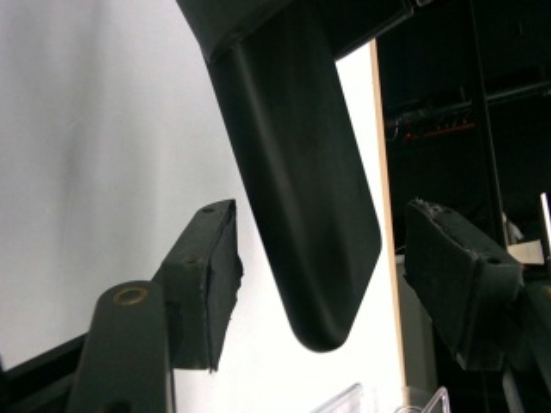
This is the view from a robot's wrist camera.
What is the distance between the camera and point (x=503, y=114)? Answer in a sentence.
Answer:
In camera coordinates, point (x=503, y=114) has a depth of 69.7 in.
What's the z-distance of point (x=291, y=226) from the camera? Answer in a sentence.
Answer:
The estimated depth of point (x=291, y=226) from the camera is 3.5 in.
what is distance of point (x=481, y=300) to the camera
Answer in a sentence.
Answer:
From where the picture was taken, point (x=481, y=300) is about 2.7 in away.
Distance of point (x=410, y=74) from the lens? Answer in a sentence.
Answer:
The estimated depth of point (x=410, y=74) from the camera is 60.9 in.
